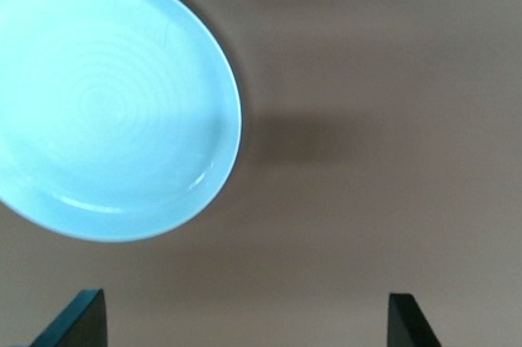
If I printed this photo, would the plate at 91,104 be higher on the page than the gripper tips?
yes

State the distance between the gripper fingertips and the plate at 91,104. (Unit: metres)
0.204 m

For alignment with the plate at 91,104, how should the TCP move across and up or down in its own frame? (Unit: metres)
0.114 m left and 0.059 m up

